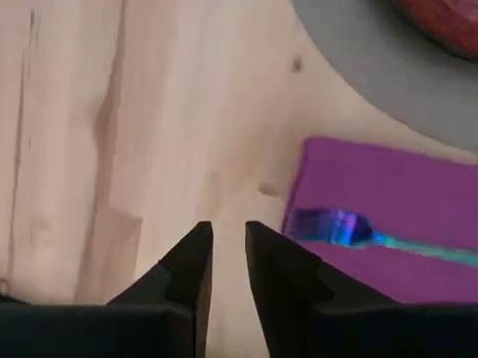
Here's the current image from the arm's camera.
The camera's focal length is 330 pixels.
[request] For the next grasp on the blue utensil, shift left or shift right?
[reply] That's right.
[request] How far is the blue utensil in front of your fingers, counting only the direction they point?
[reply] The blue utensil: 4.8 in.
